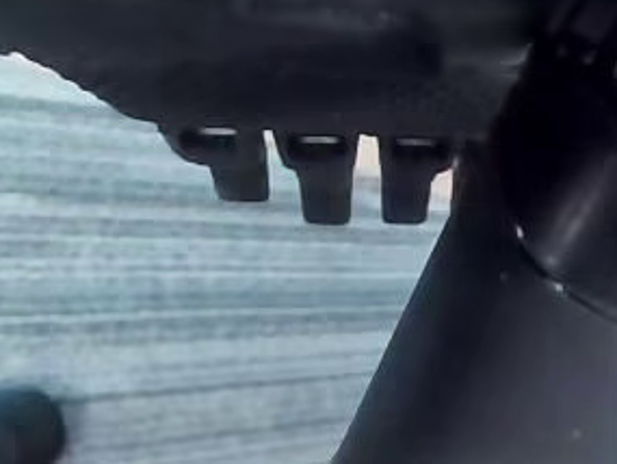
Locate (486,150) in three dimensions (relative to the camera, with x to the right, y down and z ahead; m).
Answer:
(0.015, -0.007, 0.055)

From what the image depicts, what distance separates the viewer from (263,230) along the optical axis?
0.512 m

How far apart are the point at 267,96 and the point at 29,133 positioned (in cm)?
45.2

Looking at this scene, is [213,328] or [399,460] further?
[213,328]

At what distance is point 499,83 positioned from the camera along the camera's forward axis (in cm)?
6.3

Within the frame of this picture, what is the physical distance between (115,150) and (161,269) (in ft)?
0.294

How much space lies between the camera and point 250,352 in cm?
48.0

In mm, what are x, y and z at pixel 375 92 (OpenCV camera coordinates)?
(7, -15, 70)

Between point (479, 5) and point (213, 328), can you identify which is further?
point (213, 328)

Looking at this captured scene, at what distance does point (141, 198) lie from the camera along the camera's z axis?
1.617 feet

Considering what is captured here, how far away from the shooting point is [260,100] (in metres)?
0.076

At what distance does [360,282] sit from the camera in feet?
1.718

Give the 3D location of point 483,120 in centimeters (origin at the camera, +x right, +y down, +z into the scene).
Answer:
(2.0, -1.3, 7.5)

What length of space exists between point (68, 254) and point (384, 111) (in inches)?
16.76

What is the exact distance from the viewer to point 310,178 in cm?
15.2

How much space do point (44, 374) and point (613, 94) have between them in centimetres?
44.5

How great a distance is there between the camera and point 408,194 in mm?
140

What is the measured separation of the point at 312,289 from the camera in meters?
0.509

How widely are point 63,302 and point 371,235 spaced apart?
0.750 ft

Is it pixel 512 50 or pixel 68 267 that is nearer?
pixel 512 50
